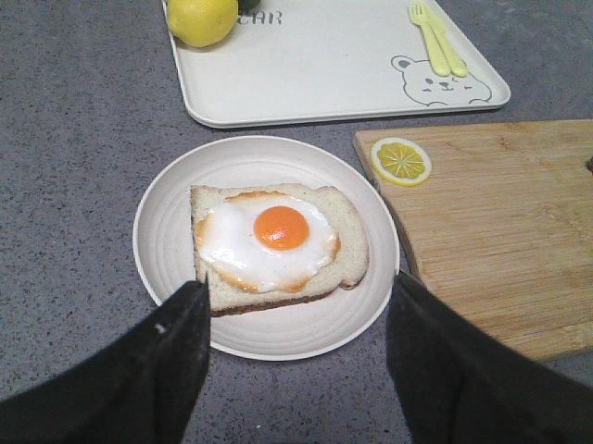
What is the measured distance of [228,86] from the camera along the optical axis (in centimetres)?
47.2

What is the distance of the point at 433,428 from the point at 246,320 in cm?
24.0

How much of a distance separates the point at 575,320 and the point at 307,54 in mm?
378

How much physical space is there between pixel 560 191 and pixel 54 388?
0.467 m

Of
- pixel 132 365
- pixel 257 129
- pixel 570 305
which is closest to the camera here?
pixel 132 365

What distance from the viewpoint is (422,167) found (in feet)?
1.380

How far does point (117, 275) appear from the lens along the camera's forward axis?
12.83 inches

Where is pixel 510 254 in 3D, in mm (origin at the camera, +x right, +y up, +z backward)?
(177, -44, -379)

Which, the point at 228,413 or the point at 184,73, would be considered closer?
the point at 228,413

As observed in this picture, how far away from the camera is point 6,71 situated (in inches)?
17.08

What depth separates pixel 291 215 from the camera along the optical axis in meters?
0.348

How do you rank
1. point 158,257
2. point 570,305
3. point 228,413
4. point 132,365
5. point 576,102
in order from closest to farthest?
point 132,365, point 228,413, point 158,257, point 570,305, point 576,102

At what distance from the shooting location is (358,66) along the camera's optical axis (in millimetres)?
535

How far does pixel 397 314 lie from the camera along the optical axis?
0.106 metres

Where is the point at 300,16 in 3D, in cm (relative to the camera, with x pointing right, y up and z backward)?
(0.4, 23.6, -58.2)

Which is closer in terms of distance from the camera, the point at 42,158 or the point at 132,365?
the point at 132,365

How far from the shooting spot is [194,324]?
9.8 cm

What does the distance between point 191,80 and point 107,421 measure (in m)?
0.438

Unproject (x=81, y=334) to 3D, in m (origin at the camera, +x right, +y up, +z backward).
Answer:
(-0.140, -0.086, -0.296)

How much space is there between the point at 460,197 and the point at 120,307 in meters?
0.294

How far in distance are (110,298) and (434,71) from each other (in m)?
0.439

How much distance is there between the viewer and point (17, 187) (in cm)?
35.7

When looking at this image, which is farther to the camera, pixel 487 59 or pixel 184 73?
pixel 487 59
